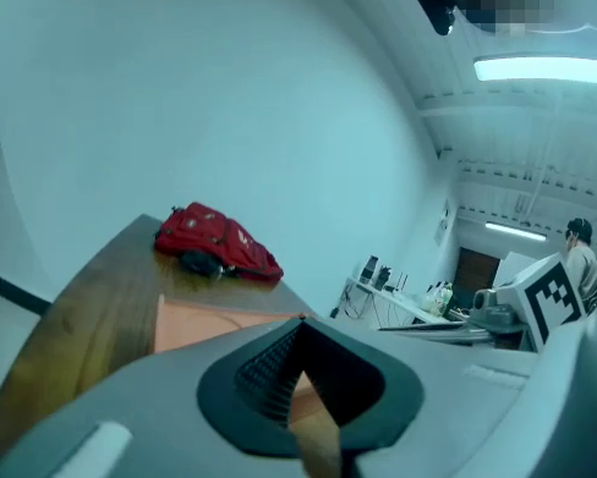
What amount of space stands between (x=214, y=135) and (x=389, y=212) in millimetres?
1598

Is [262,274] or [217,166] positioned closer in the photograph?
[262,274]

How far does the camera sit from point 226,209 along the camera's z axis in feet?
2.837

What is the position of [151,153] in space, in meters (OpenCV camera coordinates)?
(-0.620, -0.357, 0.606)

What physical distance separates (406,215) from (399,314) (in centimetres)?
110.1

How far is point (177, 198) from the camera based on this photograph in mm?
725

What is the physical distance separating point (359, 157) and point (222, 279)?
1.238 meters

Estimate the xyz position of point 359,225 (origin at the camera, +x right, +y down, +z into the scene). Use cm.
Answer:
(49.3, -10.8, 146.2)

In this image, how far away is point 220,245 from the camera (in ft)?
1.859

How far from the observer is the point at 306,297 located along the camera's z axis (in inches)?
52.95

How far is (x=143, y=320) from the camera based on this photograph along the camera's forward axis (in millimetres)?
217

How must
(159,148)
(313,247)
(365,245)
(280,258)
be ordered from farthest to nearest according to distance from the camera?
(365,245), (313,247), (280,258), (159,148)

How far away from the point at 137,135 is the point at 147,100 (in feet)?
0.508

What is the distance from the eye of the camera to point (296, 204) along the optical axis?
107.8 cm

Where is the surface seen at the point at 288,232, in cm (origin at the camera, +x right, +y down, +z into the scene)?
(-6.2, -3.6, 109.9)

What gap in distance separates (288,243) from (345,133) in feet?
2.746

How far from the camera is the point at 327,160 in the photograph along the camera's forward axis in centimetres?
110.7

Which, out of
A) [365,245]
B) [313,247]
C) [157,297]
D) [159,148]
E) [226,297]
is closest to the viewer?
[157,297]

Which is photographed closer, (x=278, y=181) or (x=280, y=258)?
(x=278, y=181)

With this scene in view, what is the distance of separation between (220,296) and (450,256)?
538.1 centimetres

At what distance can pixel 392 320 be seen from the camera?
1.817 meters

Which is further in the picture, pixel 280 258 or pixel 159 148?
pixel 280 258

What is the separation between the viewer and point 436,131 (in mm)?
1886
